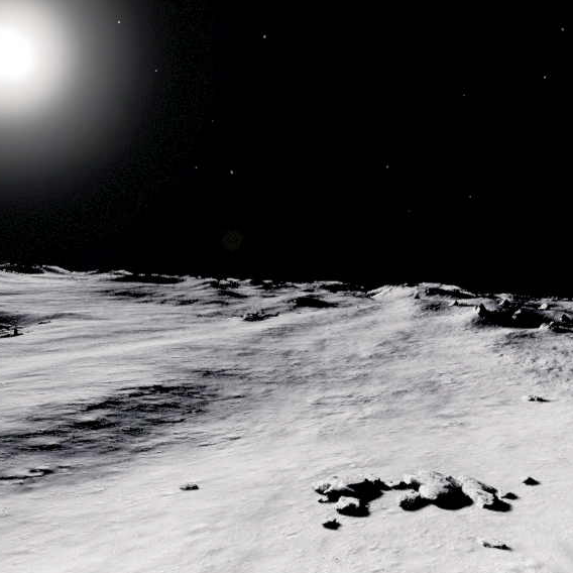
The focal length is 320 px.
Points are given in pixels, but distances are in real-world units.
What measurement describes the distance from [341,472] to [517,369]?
123ft

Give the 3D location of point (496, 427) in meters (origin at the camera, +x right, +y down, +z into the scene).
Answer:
(14.76, 9.97, 22.20)

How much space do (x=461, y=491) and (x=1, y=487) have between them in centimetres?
2002

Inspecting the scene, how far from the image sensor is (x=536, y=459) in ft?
50.0

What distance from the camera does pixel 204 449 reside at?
69.4 feet

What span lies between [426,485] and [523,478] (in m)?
4.22

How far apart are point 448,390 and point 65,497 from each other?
3565 centimetres

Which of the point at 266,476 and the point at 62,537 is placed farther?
the point at 266,476

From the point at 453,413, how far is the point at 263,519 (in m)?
22.1

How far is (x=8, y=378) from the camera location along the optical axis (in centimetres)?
3432

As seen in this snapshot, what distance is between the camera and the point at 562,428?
828 inches

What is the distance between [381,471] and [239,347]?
160 ft

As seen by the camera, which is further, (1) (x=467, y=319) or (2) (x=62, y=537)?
(1) (x=467, y=319)

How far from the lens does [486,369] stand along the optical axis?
140ft

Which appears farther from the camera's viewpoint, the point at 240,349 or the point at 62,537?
the point at 240,349

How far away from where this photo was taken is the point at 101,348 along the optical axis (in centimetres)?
6447

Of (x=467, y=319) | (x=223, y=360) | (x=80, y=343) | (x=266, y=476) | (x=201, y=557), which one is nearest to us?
(x=201, y=557)

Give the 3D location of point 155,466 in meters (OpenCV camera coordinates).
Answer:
(-7.40, 10.32, 18.35)

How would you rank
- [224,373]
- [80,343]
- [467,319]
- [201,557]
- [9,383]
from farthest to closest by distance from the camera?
1. [467,319]
2. [80,343]
3. [224,373]
4. [9,383]
5. [201,557]

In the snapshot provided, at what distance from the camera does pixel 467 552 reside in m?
8.35

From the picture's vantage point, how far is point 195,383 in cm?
3609

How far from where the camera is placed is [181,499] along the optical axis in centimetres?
1387

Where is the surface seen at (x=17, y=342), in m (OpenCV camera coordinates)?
(-58.83, 12.62, 71.76)
